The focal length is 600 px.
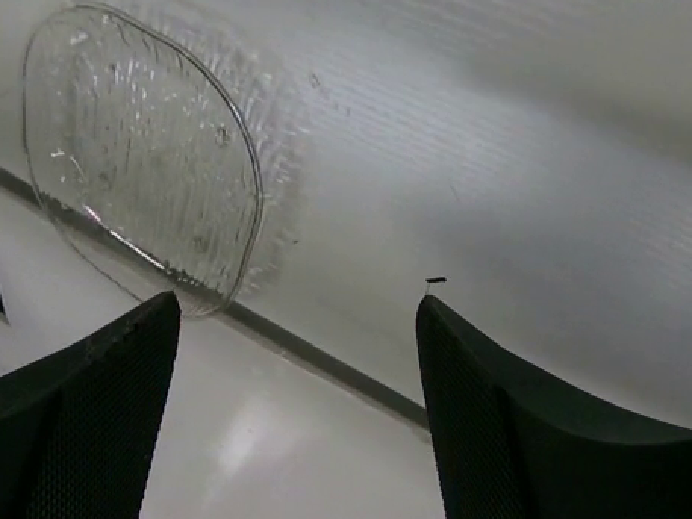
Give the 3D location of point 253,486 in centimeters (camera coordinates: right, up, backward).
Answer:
(-5.7, -13.9, -36.9)

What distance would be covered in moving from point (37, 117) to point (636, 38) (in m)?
0.286

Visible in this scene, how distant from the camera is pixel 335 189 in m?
0.241

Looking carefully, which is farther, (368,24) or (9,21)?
(9,21)

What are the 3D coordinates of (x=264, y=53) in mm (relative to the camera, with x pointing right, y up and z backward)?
(-32, 80, -225)

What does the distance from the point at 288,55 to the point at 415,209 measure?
2.99 inches

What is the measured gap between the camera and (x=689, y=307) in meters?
0.197

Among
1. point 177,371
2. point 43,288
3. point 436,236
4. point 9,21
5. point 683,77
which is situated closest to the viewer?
point 683,77

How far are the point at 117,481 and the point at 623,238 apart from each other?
0.166 m

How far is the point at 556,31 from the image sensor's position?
0.574ft

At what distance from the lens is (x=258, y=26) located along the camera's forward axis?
0.221 meters

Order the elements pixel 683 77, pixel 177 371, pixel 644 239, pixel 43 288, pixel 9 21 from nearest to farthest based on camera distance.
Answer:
pixel 683 77 → pixel 644 239 → pixel 9 21 → pixel 177 371 → pixel 43 288

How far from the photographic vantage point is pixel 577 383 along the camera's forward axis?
0.756 feet

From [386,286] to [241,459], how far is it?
0.569 ft

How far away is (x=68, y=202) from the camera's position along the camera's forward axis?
32.8cm

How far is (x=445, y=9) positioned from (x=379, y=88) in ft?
0.119

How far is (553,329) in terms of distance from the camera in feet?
0.736

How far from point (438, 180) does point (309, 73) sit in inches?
2.47

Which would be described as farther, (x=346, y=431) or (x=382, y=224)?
(x=346, y=431)

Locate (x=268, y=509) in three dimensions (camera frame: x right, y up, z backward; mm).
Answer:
(-48, -154, -373)

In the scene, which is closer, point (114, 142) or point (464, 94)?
point (464, 94)

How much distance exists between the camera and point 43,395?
82mm

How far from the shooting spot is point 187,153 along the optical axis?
0.267m
